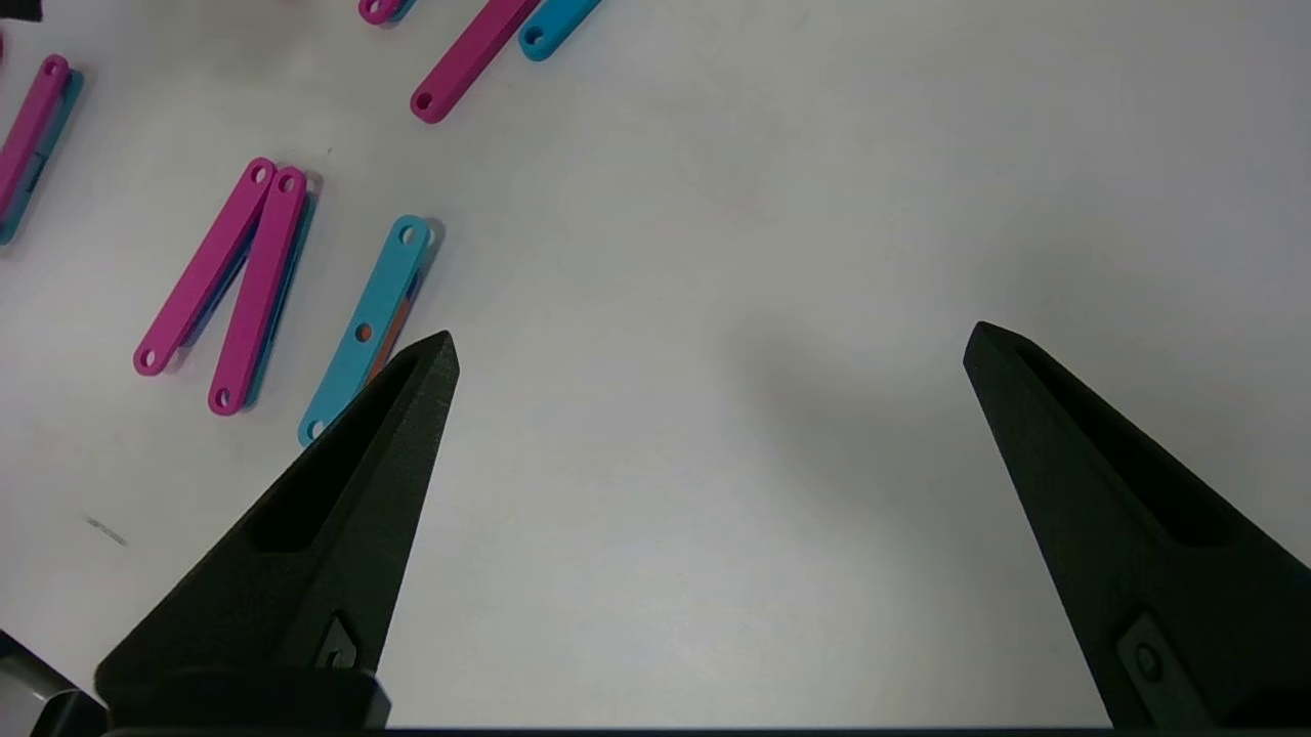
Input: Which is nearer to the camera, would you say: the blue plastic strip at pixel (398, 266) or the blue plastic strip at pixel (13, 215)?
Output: the blue plastic strip at pixel (398, 266)
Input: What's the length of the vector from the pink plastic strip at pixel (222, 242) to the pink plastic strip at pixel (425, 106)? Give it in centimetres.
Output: 12.7cm
